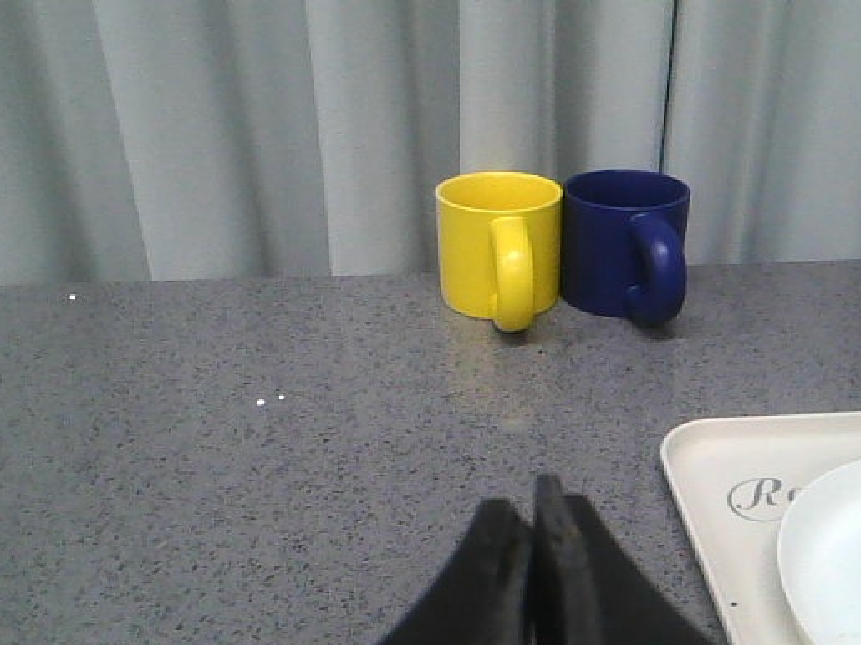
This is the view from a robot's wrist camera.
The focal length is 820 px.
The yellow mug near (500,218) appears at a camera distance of 20.9 inches.
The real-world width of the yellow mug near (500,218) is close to 3.2 inches.
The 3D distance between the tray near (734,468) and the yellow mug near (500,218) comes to 8.8 inches.
